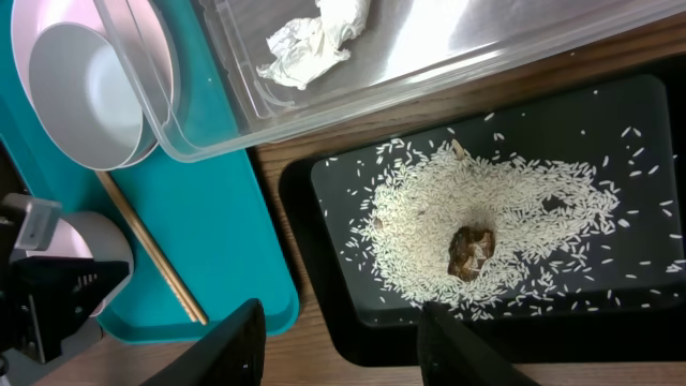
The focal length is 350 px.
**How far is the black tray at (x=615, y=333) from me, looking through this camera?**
Approximately 24.9 cm.

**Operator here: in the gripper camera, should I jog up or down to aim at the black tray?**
Down.

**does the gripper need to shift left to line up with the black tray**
No.

